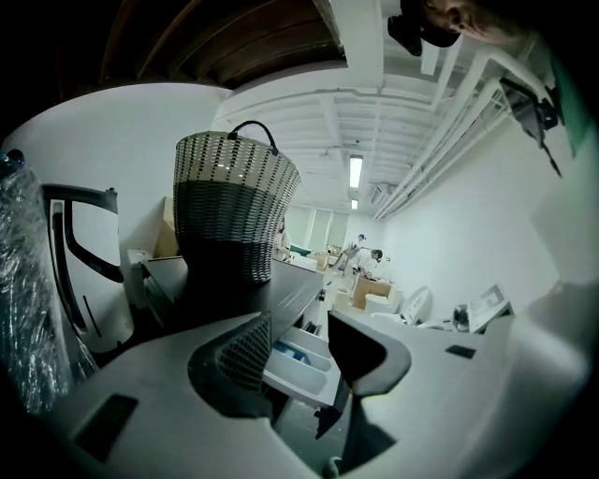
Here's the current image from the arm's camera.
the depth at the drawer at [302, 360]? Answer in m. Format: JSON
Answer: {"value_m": 0.25}
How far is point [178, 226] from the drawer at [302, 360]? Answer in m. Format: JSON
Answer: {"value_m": 0.47}
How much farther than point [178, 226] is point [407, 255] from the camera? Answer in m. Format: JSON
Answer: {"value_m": 2.06}
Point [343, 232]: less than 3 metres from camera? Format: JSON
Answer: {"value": false}
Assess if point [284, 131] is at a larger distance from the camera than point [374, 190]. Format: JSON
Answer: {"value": false}
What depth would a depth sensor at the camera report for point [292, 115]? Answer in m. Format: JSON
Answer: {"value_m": 1.59}
